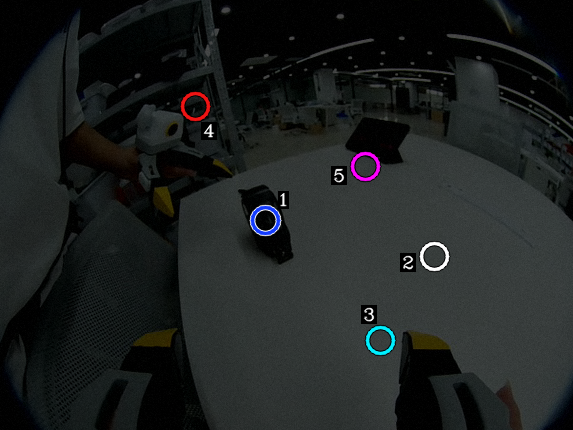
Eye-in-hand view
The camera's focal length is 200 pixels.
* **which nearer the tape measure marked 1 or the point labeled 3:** point labeled 3
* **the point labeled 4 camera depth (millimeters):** 2040
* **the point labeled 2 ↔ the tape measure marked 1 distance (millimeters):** 238
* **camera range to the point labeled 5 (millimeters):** 516
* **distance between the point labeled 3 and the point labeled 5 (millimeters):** 465
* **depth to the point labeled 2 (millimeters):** 214
